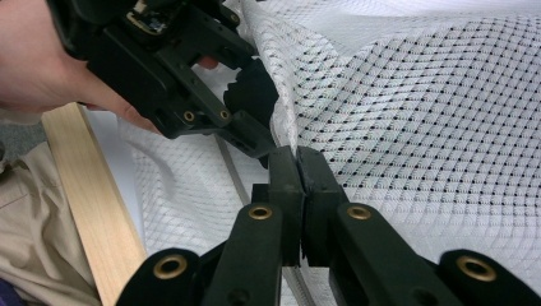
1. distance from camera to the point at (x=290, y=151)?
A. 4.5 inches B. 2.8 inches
A. 4.5 inches
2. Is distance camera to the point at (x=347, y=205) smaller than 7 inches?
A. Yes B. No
A. Yes
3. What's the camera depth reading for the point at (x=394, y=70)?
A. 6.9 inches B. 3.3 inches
A. 6.9 inches
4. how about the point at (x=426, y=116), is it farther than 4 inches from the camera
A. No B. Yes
B. Yes
